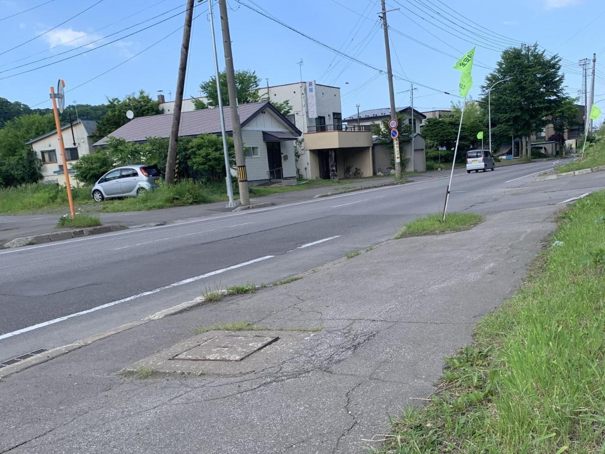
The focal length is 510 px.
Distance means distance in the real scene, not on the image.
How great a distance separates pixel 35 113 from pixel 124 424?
238ft

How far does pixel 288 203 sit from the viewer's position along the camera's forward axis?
23.1m

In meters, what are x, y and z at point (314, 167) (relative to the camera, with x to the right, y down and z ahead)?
(0.94, -4.72, 40.03)

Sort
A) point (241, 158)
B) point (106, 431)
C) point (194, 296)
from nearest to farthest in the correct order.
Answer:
point (106, 431) < point (194, 296) < point (241, 158)

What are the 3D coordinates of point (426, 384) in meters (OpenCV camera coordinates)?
(0.80, 1.01, 3.27)

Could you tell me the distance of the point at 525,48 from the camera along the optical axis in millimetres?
56625

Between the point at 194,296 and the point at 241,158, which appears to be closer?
the point at 194,296

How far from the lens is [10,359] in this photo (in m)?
4.98

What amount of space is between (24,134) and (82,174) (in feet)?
115

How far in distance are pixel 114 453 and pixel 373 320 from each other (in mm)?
2619

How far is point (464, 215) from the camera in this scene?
36.0 ft

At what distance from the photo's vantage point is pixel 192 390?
3.66 m

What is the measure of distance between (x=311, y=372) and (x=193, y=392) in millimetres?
863

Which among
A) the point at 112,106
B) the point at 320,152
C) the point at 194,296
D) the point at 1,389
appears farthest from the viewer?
the point at 112,106

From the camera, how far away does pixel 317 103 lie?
42969 millimetres

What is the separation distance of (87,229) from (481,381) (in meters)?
14.9

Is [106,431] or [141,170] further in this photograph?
[141,170]

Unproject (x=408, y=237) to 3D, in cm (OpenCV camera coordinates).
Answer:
(201, 20, 957)

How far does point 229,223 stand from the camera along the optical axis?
15.2m

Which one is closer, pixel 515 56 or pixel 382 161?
pixel 382 161

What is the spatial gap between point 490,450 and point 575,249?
3896 millimetres

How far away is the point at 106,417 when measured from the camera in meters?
3.35

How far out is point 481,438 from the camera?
248 cm
